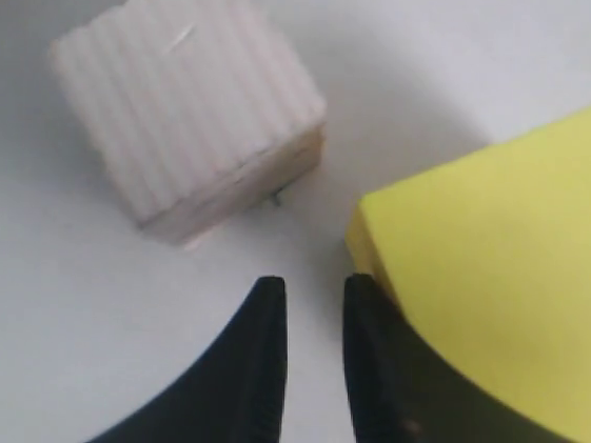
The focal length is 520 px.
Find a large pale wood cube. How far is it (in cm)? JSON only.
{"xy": [199, 106], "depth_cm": 12.2}
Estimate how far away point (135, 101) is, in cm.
12.2
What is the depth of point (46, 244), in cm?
16.5
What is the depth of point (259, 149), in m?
0.12
